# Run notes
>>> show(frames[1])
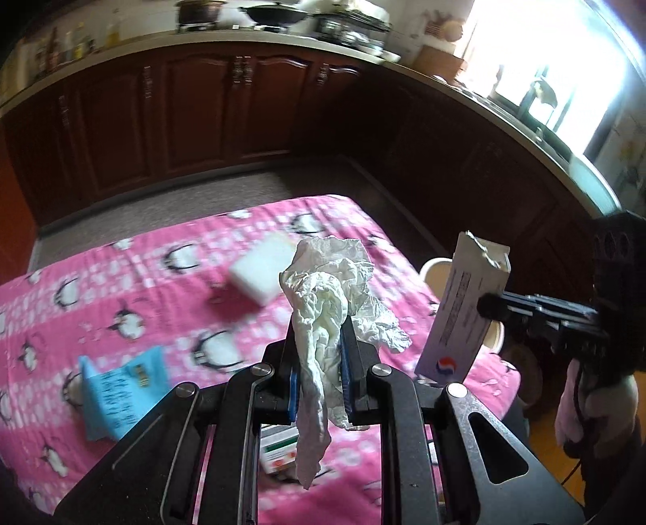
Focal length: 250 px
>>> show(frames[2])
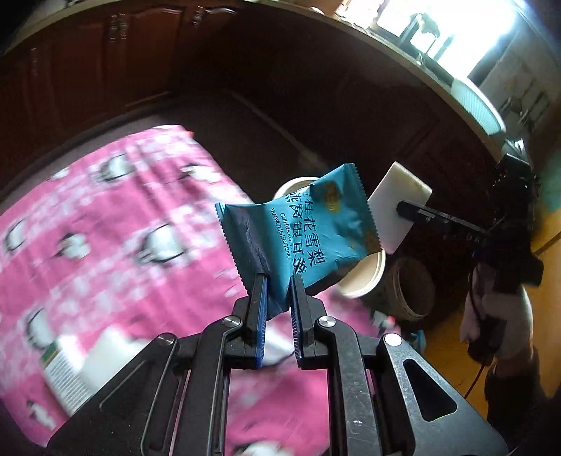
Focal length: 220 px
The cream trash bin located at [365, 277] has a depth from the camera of 0.435 metres.
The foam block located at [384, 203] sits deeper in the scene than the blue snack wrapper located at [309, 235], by 0.089 metres.
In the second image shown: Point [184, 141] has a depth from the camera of 0.285 metres.
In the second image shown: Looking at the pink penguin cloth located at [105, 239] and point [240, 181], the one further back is point [240, 181].
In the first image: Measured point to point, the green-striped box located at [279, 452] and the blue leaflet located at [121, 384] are 0.155 metres apart.
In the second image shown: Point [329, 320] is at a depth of 0.079 metres.
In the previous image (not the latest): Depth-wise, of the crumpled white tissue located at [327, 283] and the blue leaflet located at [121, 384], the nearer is the crumpled white tissue.
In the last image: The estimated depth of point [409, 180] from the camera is 0.195 metres.
